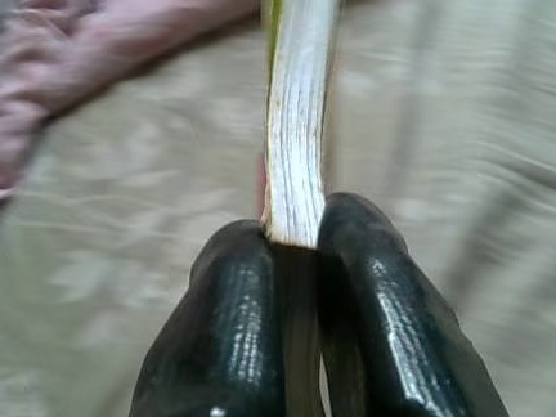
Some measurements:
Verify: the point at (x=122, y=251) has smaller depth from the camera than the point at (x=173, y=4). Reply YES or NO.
YES
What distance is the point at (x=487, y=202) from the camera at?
The camera sees the point at (x=487, y=202) at a depth of 31.8 cm.
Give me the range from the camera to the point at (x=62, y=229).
Seen from the camera, the point at (x=62, y=229) lies at a depth of 32.5 cm.
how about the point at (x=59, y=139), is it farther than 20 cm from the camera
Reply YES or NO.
YES
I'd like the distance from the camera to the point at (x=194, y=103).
Along the camera's viewing axis, the point at (x=194, y=103) is 37.5 cm out.
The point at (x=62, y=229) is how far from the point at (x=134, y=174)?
Going straight from the point at (x=134, y=174) to the point at (x=62, y=229) covers 5.8 cm.
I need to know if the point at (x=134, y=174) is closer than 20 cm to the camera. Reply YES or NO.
NO
